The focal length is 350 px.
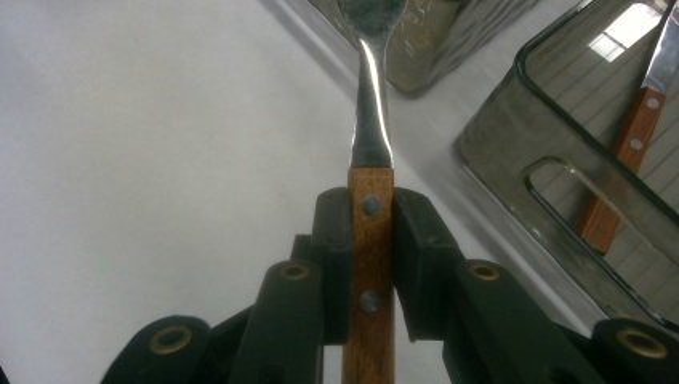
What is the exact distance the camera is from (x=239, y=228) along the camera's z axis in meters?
0.18

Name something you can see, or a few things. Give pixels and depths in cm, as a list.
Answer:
- knife [631, 136]: 17.7 cm
- handle [369, 264]: 8.5 cm

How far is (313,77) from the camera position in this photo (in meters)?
0.20

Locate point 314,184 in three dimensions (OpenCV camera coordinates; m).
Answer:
(-0.013, -0.004, 0.187)

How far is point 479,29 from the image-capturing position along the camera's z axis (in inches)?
6.71

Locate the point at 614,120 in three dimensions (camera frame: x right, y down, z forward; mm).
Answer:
(153, -40, 192)

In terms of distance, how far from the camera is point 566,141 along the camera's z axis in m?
0.12

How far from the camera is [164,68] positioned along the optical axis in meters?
0.20

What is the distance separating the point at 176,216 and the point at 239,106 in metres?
0.07

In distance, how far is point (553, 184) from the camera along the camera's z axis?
18.4 centimetres

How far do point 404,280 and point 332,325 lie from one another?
19mm

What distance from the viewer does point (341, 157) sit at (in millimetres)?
190

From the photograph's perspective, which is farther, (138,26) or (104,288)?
(138,26)

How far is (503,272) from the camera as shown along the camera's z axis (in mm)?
68

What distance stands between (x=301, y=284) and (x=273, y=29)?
0.19 m

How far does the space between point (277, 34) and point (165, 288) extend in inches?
6.13

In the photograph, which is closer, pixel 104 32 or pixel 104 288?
pixel 104 288

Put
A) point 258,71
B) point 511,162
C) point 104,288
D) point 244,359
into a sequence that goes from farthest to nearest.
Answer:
point 258,71, point 104,288, point 511,162, point 244,359
